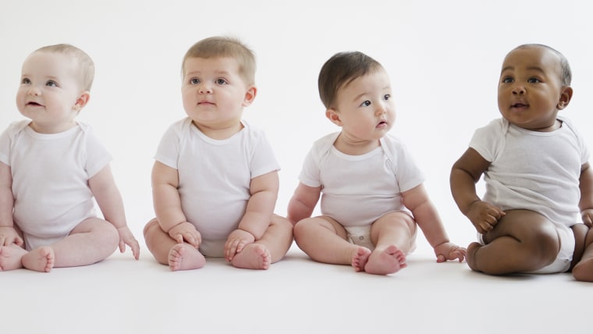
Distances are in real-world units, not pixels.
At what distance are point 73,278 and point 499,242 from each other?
46.4 inches

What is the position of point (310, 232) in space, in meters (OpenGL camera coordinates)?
(0.05, -0.21, -2.41)

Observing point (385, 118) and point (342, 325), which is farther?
point (385, 118)

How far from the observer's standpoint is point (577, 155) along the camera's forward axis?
226cm

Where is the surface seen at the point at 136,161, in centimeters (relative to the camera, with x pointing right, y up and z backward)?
(-77, 2, -361)

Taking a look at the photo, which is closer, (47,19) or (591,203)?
(591,203)

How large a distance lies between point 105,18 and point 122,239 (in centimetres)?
163

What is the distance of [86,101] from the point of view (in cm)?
245

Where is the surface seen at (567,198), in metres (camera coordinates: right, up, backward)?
(0.80, -0.09, -2.22)

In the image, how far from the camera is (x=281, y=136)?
3.75 m

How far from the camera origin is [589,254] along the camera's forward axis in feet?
6.91

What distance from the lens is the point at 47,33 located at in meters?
3.67

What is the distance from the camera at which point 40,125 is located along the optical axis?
238cm

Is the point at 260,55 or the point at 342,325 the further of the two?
the point at 260,55

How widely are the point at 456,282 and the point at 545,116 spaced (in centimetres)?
59

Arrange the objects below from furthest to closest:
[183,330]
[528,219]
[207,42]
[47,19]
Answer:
[47,19]
[207,42]
[528,219]
[183,330]

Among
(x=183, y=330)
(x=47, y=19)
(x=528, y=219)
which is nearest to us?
(x=183, y=330)

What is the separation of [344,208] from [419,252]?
0.40 m

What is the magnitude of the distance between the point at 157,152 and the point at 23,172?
0.42 meters

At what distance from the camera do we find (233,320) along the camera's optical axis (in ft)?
5.43

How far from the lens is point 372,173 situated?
2484 mm

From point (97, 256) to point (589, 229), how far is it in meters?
1.49

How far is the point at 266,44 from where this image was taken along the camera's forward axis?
374 cm
